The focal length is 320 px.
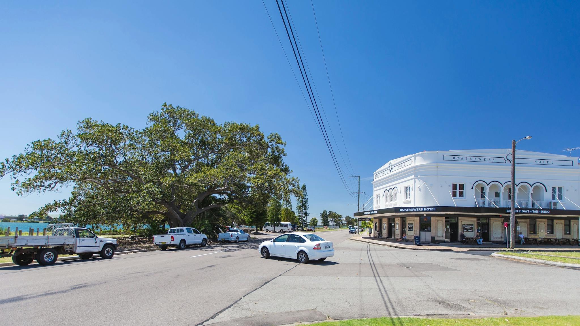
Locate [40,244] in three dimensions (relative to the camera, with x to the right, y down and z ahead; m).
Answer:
(-11.76, 3.86, 15.27)

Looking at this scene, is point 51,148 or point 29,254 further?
point 51,148

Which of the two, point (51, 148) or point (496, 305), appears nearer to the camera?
point (496, 305)

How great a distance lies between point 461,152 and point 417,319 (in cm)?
3164

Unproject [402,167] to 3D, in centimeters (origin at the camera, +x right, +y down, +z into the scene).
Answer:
(1281, 57, 3706)

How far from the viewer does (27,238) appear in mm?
14891

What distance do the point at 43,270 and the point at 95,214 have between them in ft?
48.5

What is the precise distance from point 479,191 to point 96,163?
36.2 m

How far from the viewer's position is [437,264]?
643 inches

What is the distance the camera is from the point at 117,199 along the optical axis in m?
26.2

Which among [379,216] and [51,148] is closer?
[51,148]

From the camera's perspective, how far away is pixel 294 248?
53.1 feet

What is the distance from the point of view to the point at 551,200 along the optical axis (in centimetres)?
3319

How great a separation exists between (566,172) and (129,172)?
43.8 metres

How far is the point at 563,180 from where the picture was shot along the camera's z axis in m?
33.6

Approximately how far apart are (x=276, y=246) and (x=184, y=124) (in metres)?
21.4

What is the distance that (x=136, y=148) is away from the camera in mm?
29859

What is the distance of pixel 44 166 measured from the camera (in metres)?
25.1

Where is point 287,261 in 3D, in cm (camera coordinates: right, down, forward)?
(-15, 505, 1664)

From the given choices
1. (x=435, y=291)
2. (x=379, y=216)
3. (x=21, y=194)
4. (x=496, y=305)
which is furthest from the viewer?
(x=379, y=216)

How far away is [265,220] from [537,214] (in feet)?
150

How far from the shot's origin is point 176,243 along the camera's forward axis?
993 inches

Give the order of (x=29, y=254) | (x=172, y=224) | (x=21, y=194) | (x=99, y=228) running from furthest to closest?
(x=172, y=224), (x=99, y=228), (x=21, y=194), (x=29, y=254)
